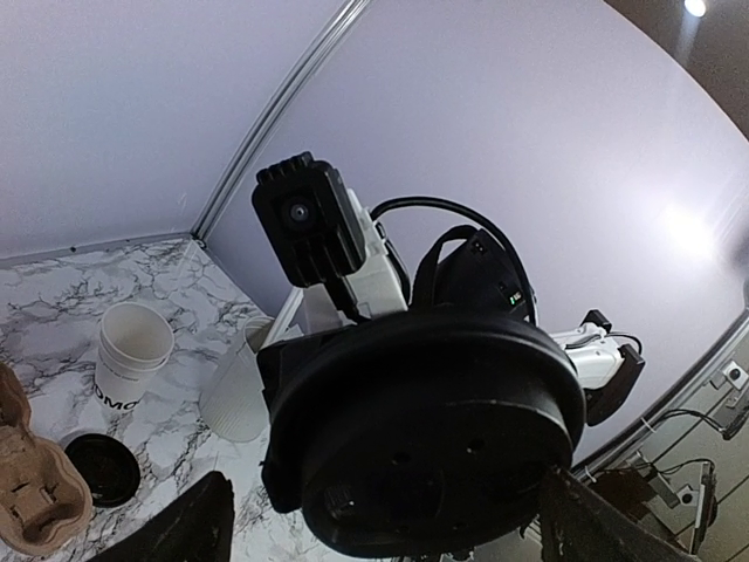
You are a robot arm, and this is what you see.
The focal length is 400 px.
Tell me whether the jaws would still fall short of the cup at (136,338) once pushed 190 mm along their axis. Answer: yes
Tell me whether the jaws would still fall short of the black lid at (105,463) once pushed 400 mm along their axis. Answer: no
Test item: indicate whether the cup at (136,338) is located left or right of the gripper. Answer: left
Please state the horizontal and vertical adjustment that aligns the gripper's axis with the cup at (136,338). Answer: left 297 mm and down 139 mm
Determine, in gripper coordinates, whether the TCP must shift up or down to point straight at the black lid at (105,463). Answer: down
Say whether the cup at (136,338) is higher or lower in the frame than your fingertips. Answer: higher
